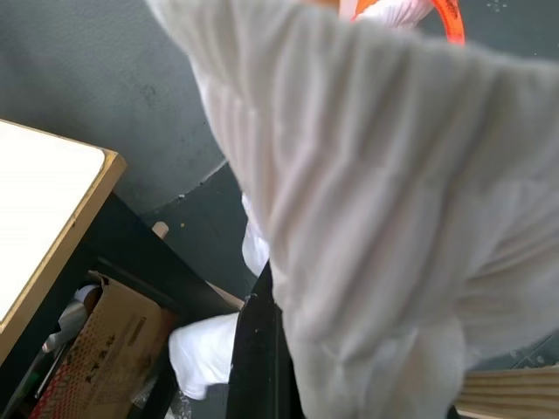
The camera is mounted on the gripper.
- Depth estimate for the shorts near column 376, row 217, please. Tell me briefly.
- 6.5 centimeters, roughly.
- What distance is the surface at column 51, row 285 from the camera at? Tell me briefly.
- That's 28.0 centimeters.
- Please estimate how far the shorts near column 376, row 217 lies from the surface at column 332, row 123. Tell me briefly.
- My estimate is 1.9 centimeters.
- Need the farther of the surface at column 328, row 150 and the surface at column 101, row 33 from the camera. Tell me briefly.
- The surface at column 101, row 33, it's more distant.
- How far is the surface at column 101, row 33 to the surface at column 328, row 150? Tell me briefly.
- approx 68.6 centimeters
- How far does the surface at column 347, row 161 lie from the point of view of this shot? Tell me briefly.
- Approximately 6.5 centimeters.
